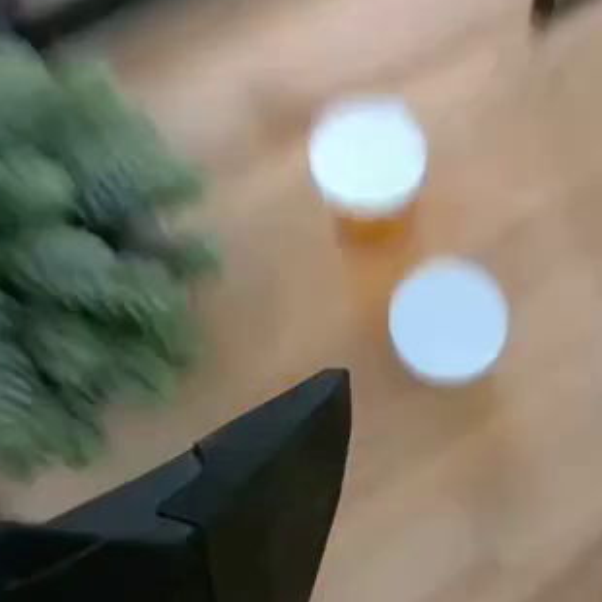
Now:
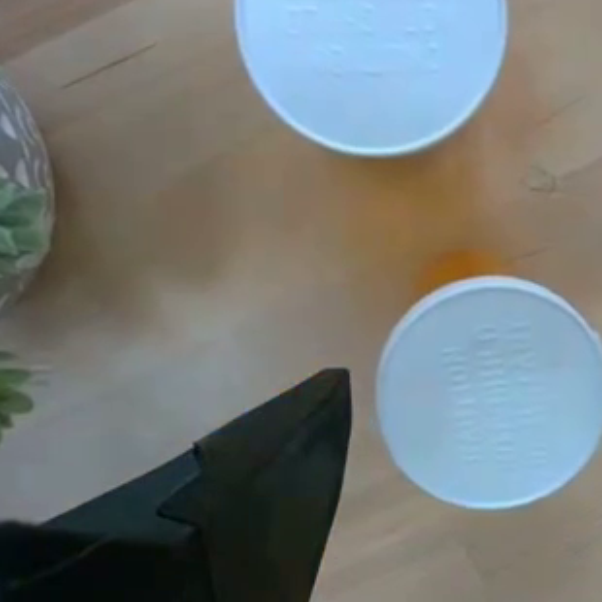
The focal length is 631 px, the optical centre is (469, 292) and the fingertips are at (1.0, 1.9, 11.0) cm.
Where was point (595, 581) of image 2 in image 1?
[544, 514]
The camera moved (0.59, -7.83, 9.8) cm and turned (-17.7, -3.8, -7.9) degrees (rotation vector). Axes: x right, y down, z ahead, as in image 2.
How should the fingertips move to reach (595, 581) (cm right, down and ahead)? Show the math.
Match in image 1: (544, 514)
Lens distortion: small
With the camera's turn undone = (544, 514) rotated by (17.7, 3.8, 7.9) degrees = (565, 322)
Shift in y = 322 - 581 = -259 px
Pixels from centre = 322 - 292 = 30 px
Depth = (focal length * move down - pixels from centre * move ahead) / shift = (631 * (-7.83) - 30 * 9.8) / (-259) = (-4940.73 - 294) / (-259) = -5234.73 / (-259) = 20.2 cm
Right of the camera = (x - centre x) * depth / focal length = (595 - 469) * 20.2 / 631 = 4.0 cm
Down from the camera = (y - centre y) * depth / focal length = (581 - 292) * 20.2 / 631 = 9.3 cm
From the fingertips = (right, down, depth) - fingertips = (4.0, 9.3, 20.2) - (1.0, 1.9, 11.0) = (3.0, 7.4, 9.2) cm
Between the fingers? no
